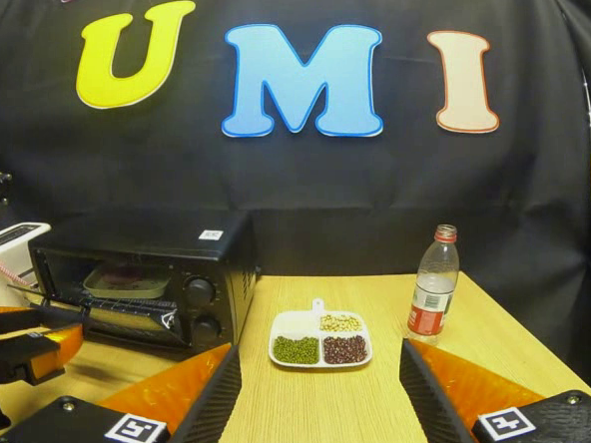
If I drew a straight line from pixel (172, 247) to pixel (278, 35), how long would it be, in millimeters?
Roughly 496 millimeters
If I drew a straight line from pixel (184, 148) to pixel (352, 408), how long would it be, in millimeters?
Roughly 601 millimeters
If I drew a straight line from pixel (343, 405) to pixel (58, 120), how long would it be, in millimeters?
Roughly 886 millimeters
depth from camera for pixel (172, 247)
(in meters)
Roughly 0.41 meters
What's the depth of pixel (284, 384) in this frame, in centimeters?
Roughly 39 centimeters
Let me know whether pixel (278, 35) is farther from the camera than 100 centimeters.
No
